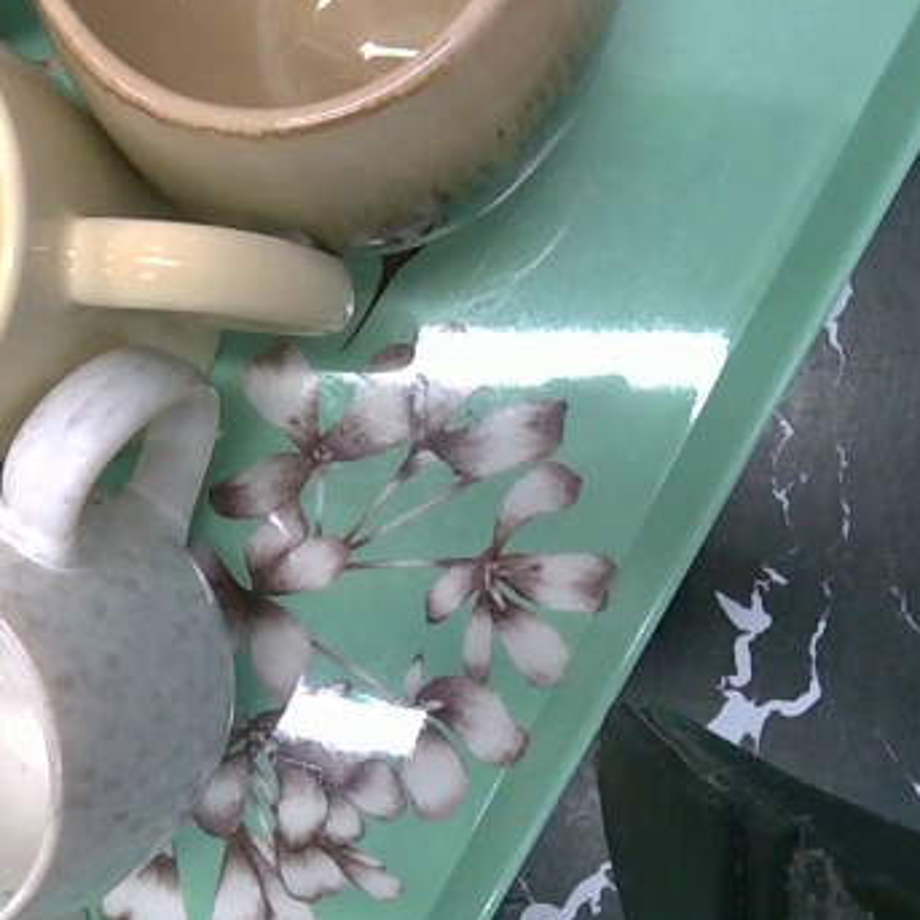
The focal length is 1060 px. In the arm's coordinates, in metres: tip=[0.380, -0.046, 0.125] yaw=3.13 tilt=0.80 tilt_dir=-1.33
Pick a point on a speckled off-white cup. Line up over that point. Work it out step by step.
Speckled off-white cup: pixel (17, 591)
Spot straight below the gripper: (409, 621)
Error right in the image ≈ -0.054 m
Error up in the image ≈ 0.014 m
Image right, in the arm's axes = (cos(yaw), sin(yaw)) = (cos(3.13), sin(3.13)) = (-1.000, 0.012)
Image up, in the arm's axes = (-sin(yaw), cos(yaw)) = (-0.012, -1.000)
Move = error right * image right + error up * image up = -0.054 * (-1.000, 0.012) + 0.014 * (-0.012, -1.000) = (0.054, -0.015) m
Goal = tip + move = (0.380, -0.046) + (0.054, -0.015) = (0.434, -0.061) m
Distance to move = sqrt(0.054^2 + (-0.015)^2) = 0.056 m
Lined up to begin with (within 0.02 m)? 0.056 >= 0.02, so no
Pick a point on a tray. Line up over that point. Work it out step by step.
Tray: pixel (615, 328)
Spot straight below the gripper: (409, 621)
Error right in the image ≈ 0.046 m
Error up in the image ≈ 0.068 m
Image right, in the arm's axes = (cos(yaw), sin(yaw)) = (cos(3.13), sin(3.13)) = (-1.000, 0.012)
Image up, in the arm's axes = (-sin(yaw), cos(yaw)) = (-0.012, -1.000)
Move = error right * image right + error up * image up = 0.046 * (-1.000, 0.012) + 0.068 * (-0.012, -1.000) = (-0.047, -0.067) m
Goal = tip + move = (0.380, -0.046) + (-0.047, -0.067) = (0.333, -0.113) m
Distance to move = sqrt((-0.047)^2 + (-0.067)^2) = 0.082 m
Lined up to begin with (within 0.02 m)? 0.082 >= 0.02, so no
